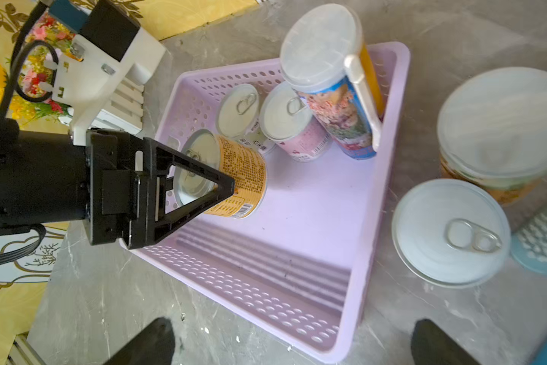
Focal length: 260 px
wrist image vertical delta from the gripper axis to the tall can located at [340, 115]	up: 40 mm
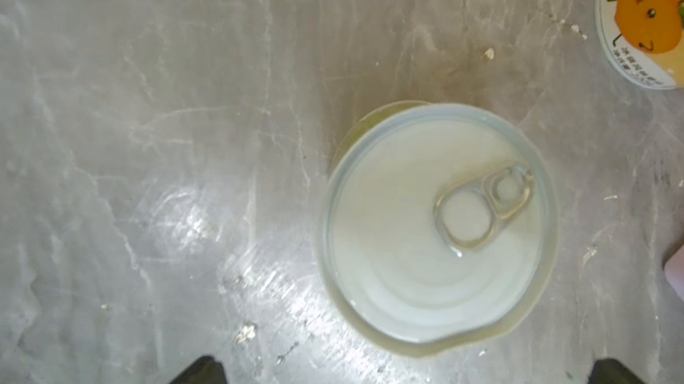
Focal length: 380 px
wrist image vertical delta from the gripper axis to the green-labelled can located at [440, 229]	up: 19 mm
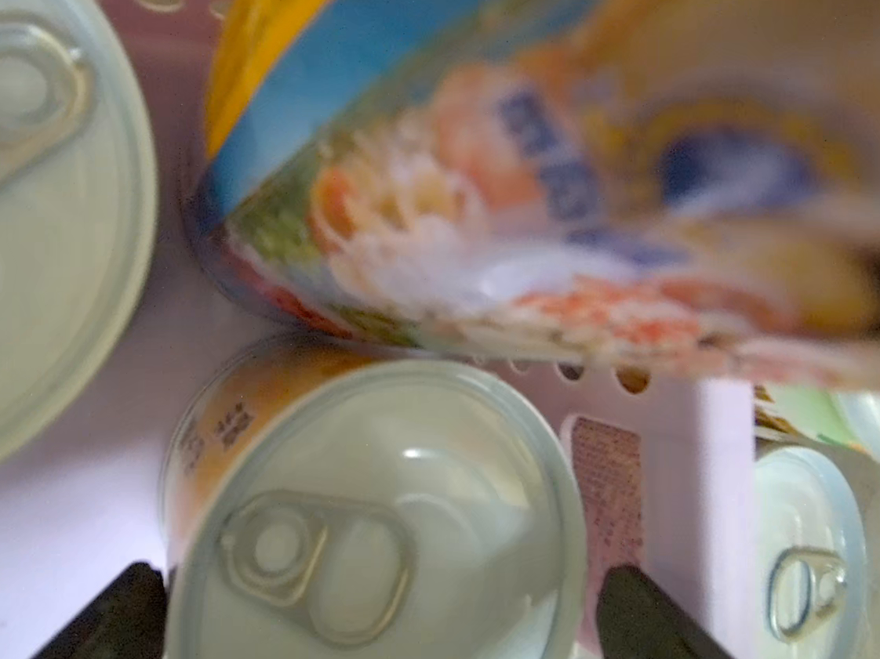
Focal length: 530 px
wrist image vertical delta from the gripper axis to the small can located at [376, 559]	up: 13 mm
